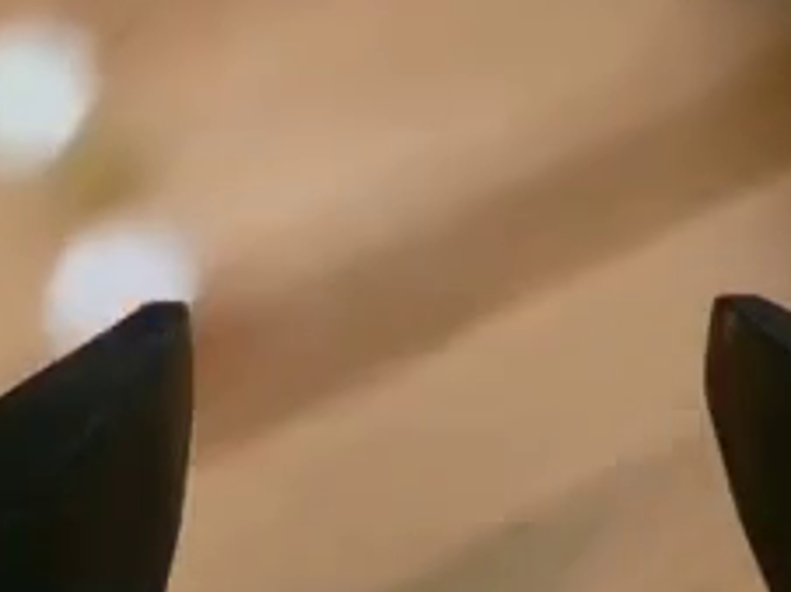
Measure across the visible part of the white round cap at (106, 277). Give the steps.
Physical size ≈ 3.5 cm
Edge pixels: (47, 302), (186, 244)
Size in pixels = √((186 − 47)² + (302 − 244)²) = 151 px
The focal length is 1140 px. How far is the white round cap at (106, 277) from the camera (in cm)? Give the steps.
Depth = focal length × physical size ÷ size in pixels = 1140 × 3.5 ÷ 151 = 26.4 cm
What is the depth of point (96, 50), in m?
0.275
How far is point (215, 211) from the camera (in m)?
0.270
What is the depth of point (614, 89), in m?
0.276
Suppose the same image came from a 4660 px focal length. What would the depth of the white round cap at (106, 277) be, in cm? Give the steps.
Depth = focal length × physical size ÷ size in pixels = 4660 × 3.5 ÷ 151 = 108.0 cm
